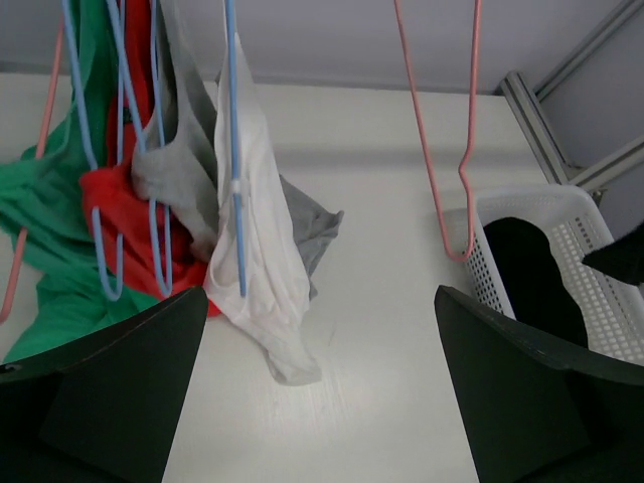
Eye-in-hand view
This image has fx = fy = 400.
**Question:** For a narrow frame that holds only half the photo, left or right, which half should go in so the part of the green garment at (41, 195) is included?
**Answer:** Left

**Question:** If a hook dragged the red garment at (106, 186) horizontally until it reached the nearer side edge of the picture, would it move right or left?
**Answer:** Left

